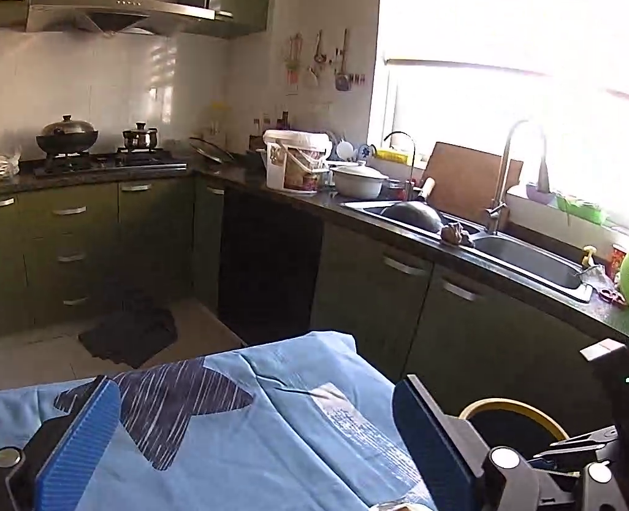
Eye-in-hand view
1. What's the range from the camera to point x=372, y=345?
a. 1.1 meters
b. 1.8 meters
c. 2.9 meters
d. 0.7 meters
a
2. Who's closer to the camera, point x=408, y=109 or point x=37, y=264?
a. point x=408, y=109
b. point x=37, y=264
b
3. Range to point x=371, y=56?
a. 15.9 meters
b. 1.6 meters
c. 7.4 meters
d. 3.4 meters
b
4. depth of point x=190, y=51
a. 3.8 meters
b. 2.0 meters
b
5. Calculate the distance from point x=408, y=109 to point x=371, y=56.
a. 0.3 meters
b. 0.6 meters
a
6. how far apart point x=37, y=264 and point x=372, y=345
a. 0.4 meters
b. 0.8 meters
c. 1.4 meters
c
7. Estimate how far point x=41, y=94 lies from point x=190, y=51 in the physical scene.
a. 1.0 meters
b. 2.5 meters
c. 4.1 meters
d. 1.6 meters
a
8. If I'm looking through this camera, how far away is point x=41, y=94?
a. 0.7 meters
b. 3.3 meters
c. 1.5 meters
c
